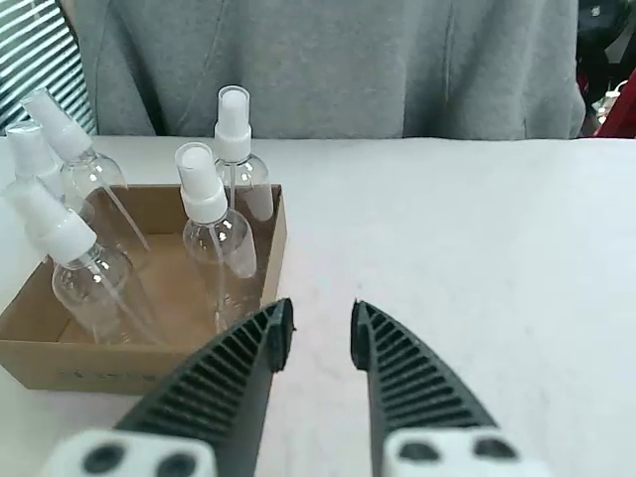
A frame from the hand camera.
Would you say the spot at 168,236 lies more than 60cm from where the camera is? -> No
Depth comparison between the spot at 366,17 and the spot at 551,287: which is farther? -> The spot at 366,17
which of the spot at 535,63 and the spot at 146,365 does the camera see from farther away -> The spot at 535,63
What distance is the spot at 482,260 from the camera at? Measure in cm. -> Approx. 39.3cm
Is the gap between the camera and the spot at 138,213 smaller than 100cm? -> Yes
